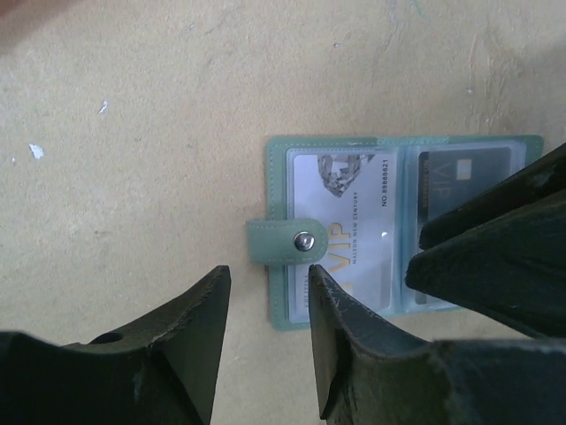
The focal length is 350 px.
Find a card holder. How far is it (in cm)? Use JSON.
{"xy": [350, 199], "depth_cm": 18.4}
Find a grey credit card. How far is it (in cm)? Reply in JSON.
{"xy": [455, 176], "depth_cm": 18.3}
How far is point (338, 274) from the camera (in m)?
0.189
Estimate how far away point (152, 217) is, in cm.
17.2
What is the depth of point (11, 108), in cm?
15.3
